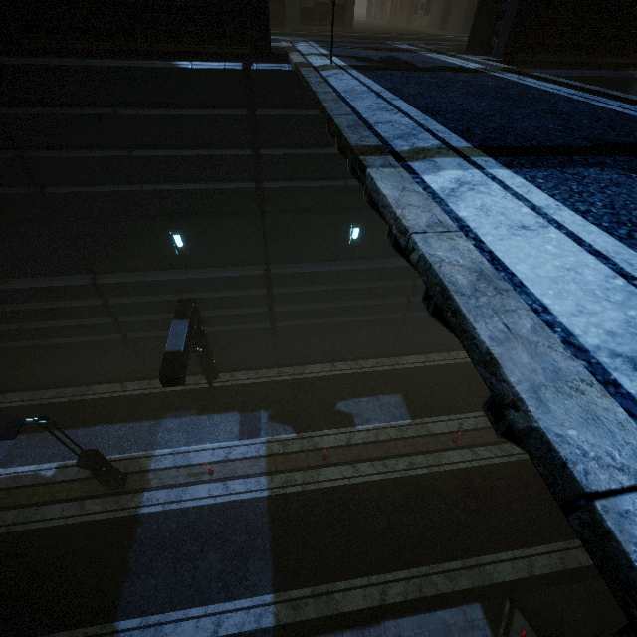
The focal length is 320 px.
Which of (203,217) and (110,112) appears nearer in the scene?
(110,112)

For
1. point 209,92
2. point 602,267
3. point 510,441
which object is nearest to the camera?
point 602,267

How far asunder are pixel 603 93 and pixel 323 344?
12.2 metres

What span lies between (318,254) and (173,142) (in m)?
5.58

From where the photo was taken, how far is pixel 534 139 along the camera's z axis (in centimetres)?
305

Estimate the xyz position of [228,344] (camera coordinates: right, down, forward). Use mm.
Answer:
(-4088, 1197, 14453)

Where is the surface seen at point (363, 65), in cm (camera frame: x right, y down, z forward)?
(95, -533, 670)

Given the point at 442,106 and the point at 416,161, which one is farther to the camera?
the point at 442,106

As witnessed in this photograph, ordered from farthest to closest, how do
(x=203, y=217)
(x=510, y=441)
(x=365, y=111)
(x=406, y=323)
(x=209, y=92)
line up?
(x=406, y=323) > (x=203, y=217) > (x=209, y=92) > (x=365, y=111) > (x=510, y=441)

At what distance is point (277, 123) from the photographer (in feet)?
27.8

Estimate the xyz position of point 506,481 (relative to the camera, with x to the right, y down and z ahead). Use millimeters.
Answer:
(7303, 6335, 12398)

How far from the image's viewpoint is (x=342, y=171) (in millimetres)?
9586

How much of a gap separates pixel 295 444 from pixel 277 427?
109 cm

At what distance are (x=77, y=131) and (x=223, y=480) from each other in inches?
466

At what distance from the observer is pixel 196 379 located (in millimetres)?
15258

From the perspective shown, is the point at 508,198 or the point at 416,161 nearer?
the point at 508,198

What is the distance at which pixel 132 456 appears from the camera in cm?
1260

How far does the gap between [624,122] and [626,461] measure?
187 inches

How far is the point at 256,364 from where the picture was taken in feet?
51.6

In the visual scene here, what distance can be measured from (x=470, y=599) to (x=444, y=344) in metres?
10.2

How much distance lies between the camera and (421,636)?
9.23 metres

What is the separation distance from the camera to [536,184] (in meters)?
2.23

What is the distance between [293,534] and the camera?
10906mm
